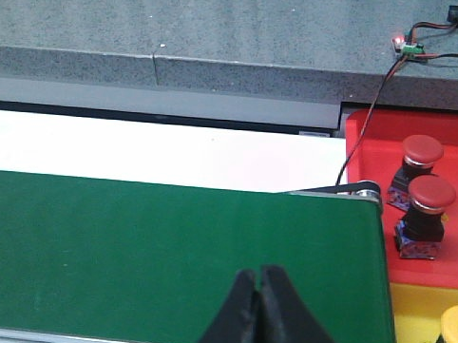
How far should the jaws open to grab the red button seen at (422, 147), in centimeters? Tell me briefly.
The span of the red button seen at (422, 147) from edge to edge is 3.6 centimeters.
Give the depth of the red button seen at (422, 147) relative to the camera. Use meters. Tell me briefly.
The estimated depth of the red button seen at (422, 147) from the camera is 0.441 meters.
